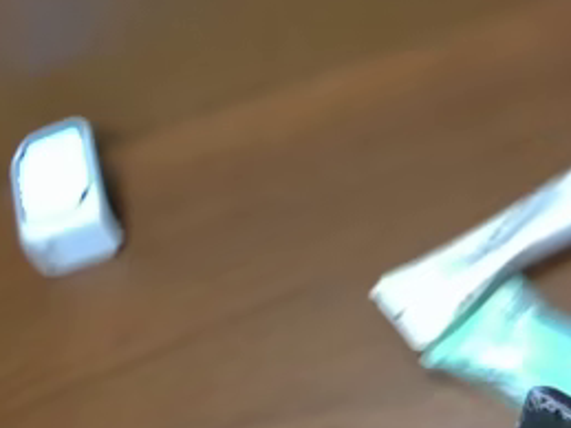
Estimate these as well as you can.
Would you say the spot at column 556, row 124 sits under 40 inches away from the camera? yes
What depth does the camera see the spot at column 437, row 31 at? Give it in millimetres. approx. 768 millimetres
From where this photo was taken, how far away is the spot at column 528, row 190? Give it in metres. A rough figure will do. approx. 0.63 metres
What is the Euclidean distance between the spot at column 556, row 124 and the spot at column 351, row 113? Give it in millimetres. approx. 185 millimetres
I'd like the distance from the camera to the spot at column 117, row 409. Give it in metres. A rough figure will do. approx. 0.62 metres
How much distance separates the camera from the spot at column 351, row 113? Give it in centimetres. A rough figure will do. approx. 74 centimetres
